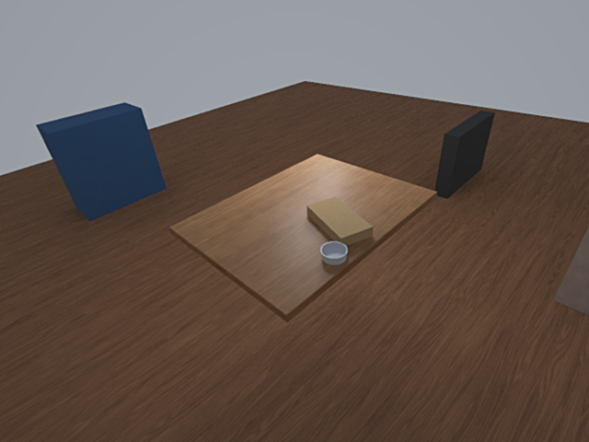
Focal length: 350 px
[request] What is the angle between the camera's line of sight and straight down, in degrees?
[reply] About 56 degrees
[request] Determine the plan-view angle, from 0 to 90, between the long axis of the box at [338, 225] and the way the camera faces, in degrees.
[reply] About 23 degrees
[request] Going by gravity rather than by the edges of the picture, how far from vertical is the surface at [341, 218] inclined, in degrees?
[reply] About 90 degrees
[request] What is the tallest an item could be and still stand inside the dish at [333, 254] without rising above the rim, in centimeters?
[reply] About 2 cm
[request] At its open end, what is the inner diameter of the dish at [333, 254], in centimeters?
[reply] About 7 cm
